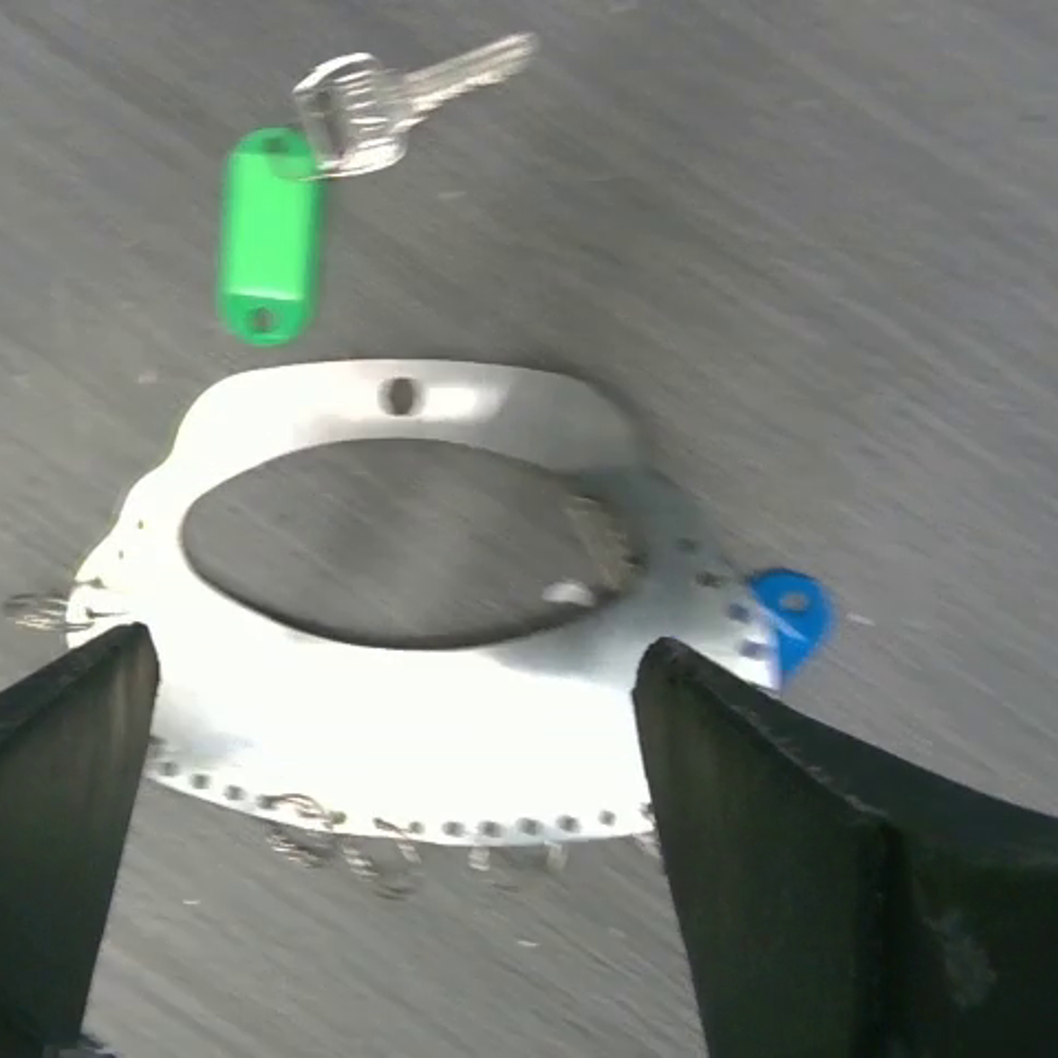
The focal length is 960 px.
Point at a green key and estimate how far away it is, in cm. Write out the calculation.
Location: (274, 186)
Edges: (264, 345), (278, 129)
Apparent size = sqrt((278 - 264)**2 + (345 - 129)**2) = 216 px
Actual size ~ 4.9 cm
Distance = focal length * actual size / apparent size = 960 * 4.9 / 216 = 21.8 cm
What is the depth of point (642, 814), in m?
0.236
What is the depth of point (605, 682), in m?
0.233
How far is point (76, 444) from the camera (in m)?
0.242
